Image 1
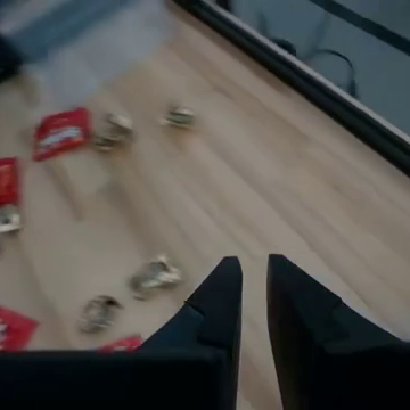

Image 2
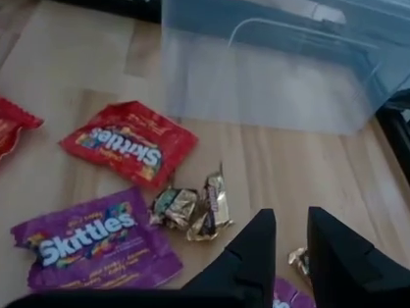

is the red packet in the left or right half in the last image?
left
